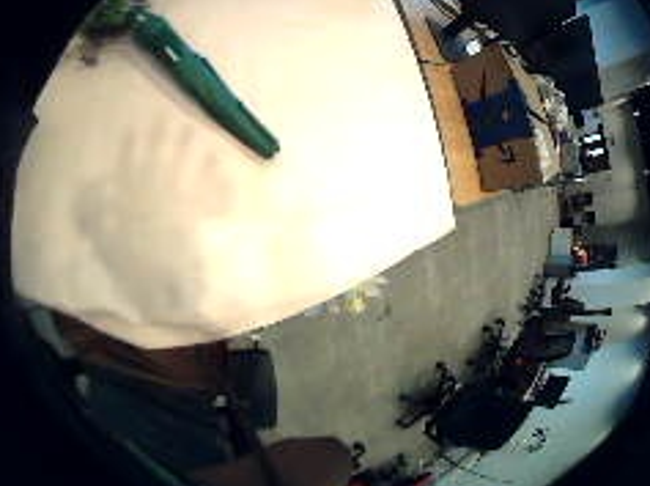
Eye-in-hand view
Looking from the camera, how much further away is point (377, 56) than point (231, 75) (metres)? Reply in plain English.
From the viewpoint, point (377, 56) is farther than point (231, 75) by approximately 0.071 metres.
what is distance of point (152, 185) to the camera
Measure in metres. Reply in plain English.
Point (152, 185) has a depth from the camera of 0.165 metres.
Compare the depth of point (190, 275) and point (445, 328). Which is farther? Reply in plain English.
For point (190, 275) versus point (445, 328), the deeper object is point (445, 328).
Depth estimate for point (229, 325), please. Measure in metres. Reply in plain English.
The range from the camera to point (229, 325) is 0.247 metres.
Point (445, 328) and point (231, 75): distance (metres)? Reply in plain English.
A straight line from point (445, 328) to point (231, 75) would be 2.278 metres long.
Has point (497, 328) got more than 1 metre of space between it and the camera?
yes
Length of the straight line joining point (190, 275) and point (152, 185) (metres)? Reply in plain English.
A string stretched from point (190, 275) to point (152, 185) would measure 0.101 metres.
